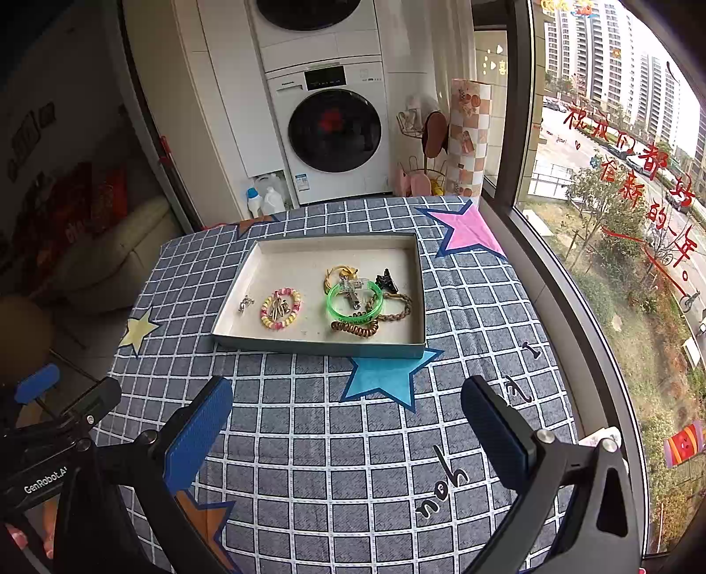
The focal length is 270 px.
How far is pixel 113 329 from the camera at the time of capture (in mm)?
1183

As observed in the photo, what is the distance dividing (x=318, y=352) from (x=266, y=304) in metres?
0.124

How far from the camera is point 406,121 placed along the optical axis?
114.3 cm

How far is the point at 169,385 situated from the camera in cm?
34.4

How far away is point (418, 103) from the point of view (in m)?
1.032

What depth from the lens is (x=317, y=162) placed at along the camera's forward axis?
4.523ft

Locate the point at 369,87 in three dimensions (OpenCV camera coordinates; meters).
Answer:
(0.120, -1.081, 1.056)

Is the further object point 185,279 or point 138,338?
point 185,279

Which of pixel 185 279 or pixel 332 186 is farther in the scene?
pixel 332 186

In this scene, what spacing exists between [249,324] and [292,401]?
144 mm

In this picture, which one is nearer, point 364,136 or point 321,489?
point 321,489

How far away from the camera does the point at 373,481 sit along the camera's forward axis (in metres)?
0.242

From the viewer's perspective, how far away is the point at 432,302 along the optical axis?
1.240ft

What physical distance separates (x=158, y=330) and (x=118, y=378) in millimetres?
131

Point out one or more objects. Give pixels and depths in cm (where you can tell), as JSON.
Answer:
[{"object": "flat tray", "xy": [414, 287], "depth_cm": 39.6}, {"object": "green bangle", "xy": [354, 303]}, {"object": "table", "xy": [309, 442], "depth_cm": 27.9}, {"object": "brown coil tie", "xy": [354, 329]}, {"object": "bead bracelet", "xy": [281, 308]}]

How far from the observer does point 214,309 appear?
0.430 meters

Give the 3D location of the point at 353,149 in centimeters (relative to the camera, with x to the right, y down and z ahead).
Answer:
(4.1, -82.8, 131.0)

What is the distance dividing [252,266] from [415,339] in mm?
309
